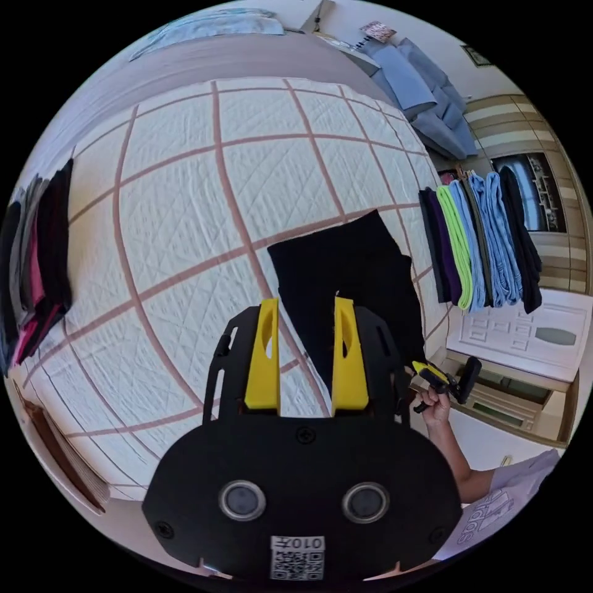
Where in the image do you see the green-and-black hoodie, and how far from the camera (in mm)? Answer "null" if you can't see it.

null

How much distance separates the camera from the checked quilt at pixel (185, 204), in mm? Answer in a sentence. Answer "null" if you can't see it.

The camera is 177 mm from the checked quilt at pixel (185, 204).

